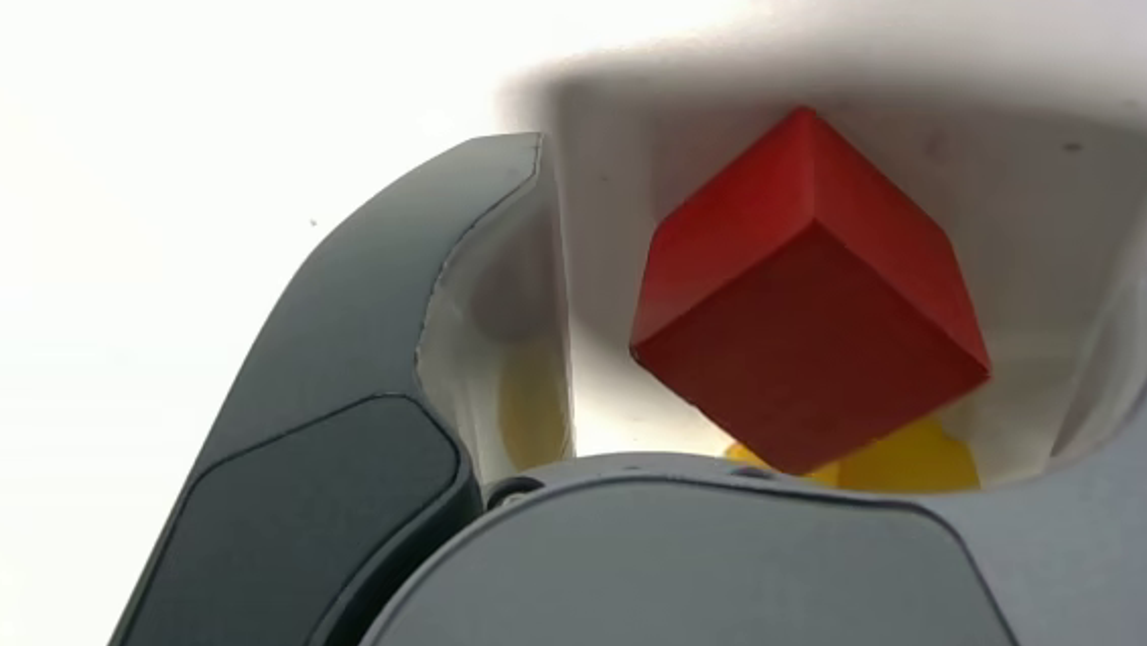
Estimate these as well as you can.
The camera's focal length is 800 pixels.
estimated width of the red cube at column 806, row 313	5.4 centimeters
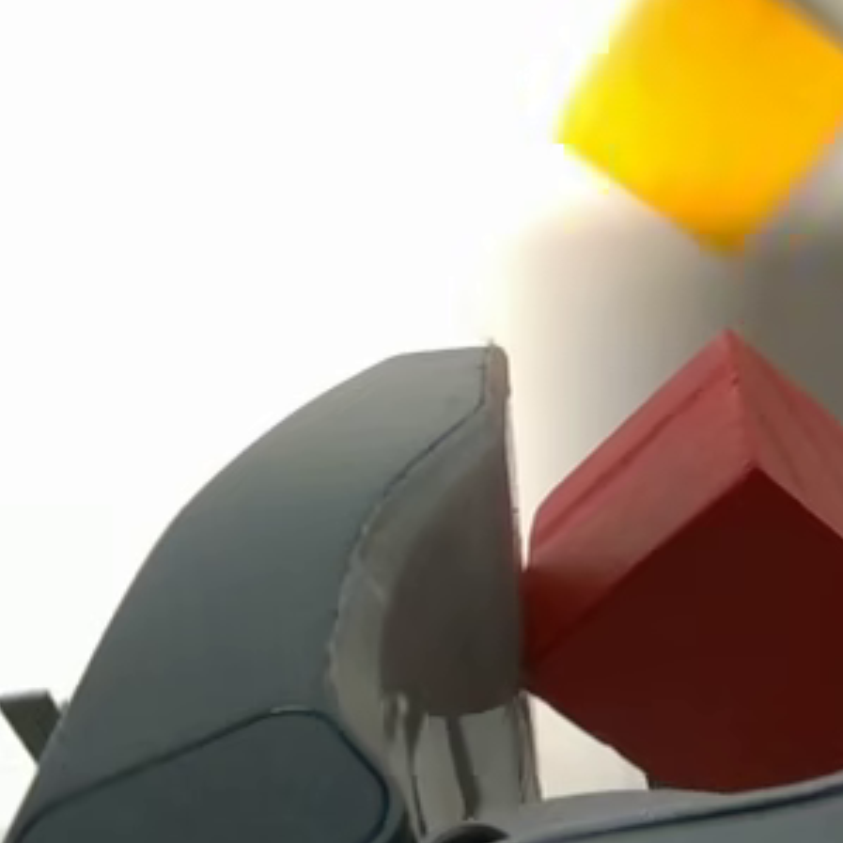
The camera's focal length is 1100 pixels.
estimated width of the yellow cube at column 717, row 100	4.0 centimeters
